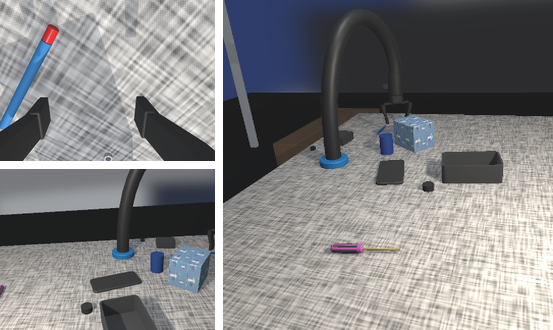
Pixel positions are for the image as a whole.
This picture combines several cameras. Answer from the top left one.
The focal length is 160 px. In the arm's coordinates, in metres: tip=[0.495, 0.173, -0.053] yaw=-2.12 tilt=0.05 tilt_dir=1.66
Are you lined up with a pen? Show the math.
Pen: at (29, 75)
Spot straight below the gripper: (93, 91)
Gap right in the picture ≈ -0.057 m
Gap up in the picture ≈ 0.022 m
Picture right, in the arm's axes = (cos(yaw), sin(yaw)) = (cos(-2.12), sin(-2.12)) = (-0.522, -0.853)
Picture up, in the arm's axes = (-sin(yaw), cos(yaw)) = (0.853, -0.522)
Move = gap right × picture right + gap up × picture up = -0.057 × (-0.522, -0.853) + 0.022 × (0.853, -0.522) = (0.049, 0.037) m
Goal = tip + move = (0.495, 0.173) + (0.049, 0.037) = (0.544, 0.210) m
Distance to move = √(0.049² + 0.037²) = 0.061 m
Lined up (within 0.02 m)? 0.061 ≥ 0.02, so no
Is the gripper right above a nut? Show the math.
Nut: at (107, 155)
Spot straight below the gripper: (93, 91)
Gap right in the picture ≈ 0.016 m
Gap up in the picture ≈ -0.080 m
Picture right, in the arm's axes = (cos(yaw), sin(yaw)) = (cos(-2.12), sin(-2.12)) = (-0.522, -0.853)
Picture up, in the arm's axes = (-sin(yaw), cos(yaw)) = (0.853, -0.522)
Move = gap right × picture right + gap up × picture up = 0.016 × (-0.522, -0.853) + (-0.080) × (0.853, -0.522) = (-0.077, 0.028) m
Goal = tip + move = (0.495, 0.173) + (-0.077, 0.028) = (0.418, 0.201) m
Distance to move = √((-0.077)² + 0.028²) = 0.082 m
Lined up (within 0.02 m)? 0.082 ≥ 0.02, so no
